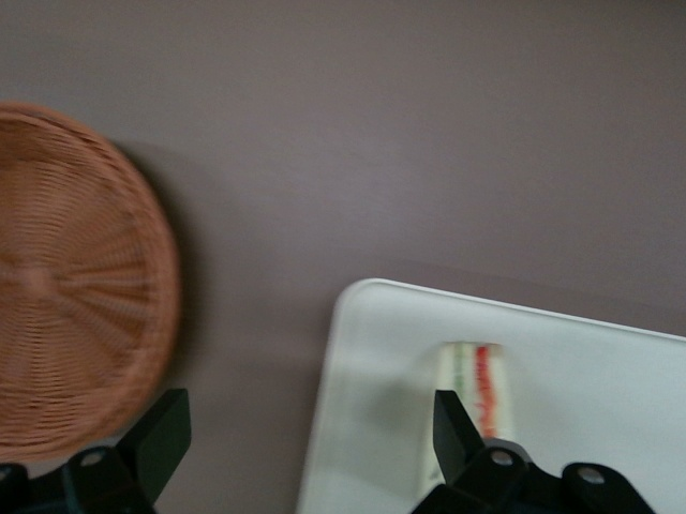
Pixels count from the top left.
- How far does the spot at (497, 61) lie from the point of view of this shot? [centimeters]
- Approximately 33.8 cm
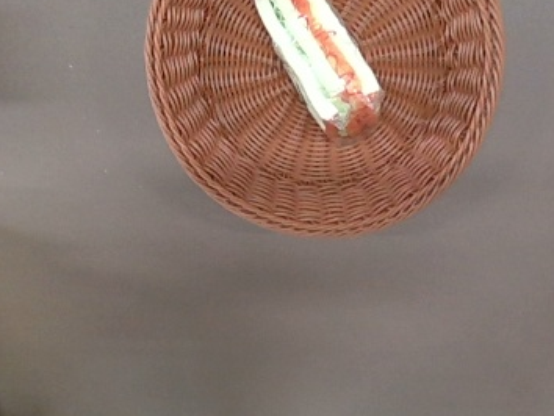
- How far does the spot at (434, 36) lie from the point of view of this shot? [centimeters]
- Approximately 52.8 cm
